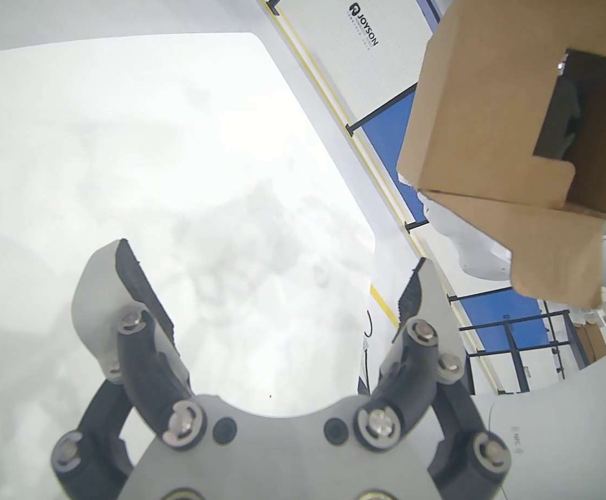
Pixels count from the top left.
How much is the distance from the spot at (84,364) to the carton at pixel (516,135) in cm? Around 27.1 centimeters
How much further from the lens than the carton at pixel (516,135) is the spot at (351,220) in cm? Around 56.3 centimeters
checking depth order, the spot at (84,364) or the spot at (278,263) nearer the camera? The spot at (84,364)
